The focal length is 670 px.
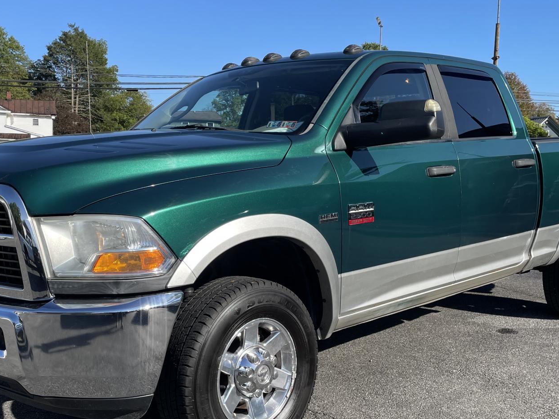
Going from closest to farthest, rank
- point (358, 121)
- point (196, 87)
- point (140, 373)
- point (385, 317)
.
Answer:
point (140, 373), point (358, 121), point (196, 87), point (385, 317)

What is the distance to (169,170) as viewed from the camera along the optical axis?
2859 mm

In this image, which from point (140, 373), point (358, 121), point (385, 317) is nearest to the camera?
point (140, 373)

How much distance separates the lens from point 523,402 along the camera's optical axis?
379cm

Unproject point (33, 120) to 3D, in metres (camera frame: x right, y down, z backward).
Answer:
(-27.61, -9.94, -75.33)

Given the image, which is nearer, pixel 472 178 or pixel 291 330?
pixel 291 330

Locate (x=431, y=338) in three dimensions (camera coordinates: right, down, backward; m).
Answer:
(1.13, 0.96, -5.02)

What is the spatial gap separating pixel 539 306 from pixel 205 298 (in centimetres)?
428

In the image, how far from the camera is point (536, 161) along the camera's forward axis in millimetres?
4864

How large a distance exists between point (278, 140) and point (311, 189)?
11.9 inches

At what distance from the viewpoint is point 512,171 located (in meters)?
4.62

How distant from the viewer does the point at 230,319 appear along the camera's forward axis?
2814mm

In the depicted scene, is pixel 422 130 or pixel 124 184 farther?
pixel 422 130

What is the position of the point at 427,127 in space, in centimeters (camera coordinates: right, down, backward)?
(76, -42, -351)

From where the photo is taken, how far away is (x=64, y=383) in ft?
8.48

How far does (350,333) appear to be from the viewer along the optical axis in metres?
5.15

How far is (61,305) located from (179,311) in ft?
1.51

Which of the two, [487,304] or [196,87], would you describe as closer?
[196,87]

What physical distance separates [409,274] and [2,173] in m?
2.27

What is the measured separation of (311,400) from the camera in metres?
3.81

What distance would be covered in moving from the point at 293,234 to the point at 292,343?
0.52 m

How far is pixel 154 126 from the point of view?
428 centimetres

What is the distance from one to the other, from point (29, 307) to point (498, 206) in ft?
10.2
